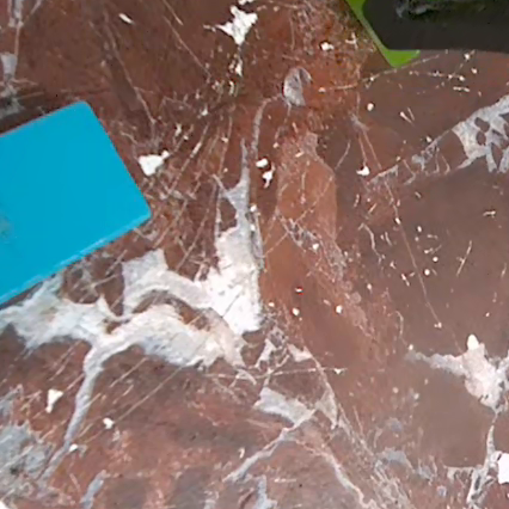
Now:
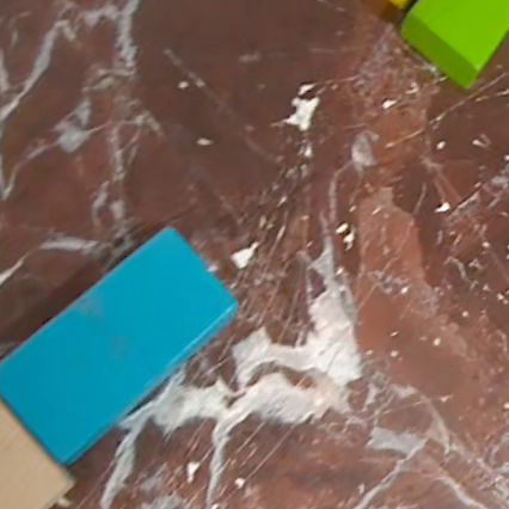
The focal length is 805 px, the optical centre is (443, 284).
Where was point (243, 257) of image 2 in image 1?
[150, 163]
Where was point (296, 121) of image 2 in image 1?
[231, 31]
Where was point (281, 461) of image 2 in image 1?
[159, 407]
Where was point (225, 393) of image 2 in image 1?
[106, 315]
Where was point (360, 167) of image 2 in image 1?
[289, 104]
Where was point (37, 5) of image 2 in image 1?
out of view
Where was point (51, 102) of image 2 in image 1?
out of view
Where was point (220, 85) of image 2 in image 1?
out of view
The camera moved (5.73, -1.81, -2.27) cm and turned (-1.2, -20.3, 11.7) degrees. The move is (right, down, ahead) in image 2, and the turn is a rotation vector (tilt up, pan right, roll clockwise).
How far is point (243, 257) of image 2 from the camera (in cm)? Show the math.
Match in image 1: (150, 163)
Lens distortion: small, but non-square pixels can throw off triangulation
Depth by eye ≈ 24.7 cm
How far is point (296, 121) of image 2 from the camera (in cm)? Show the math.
Match in image 1: (231, 31)
Lens distortion: small, but non-square pixels can throw off triangulation
Depth by eye ≈ 26.2 cm
